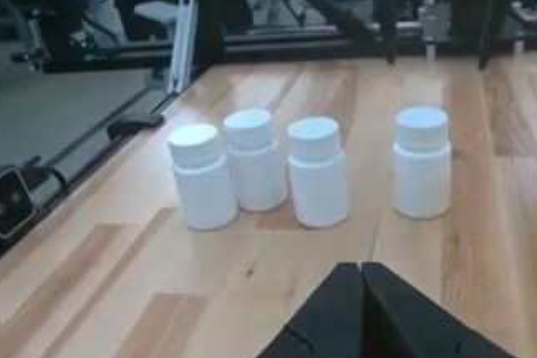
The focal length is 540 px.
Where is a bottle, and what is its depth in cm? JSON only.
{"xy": [423, 123], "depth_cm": 35.4}
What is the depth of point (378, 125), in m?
0.533
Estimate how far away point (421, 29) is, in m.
0.722
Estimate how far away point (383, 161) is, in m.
0.465
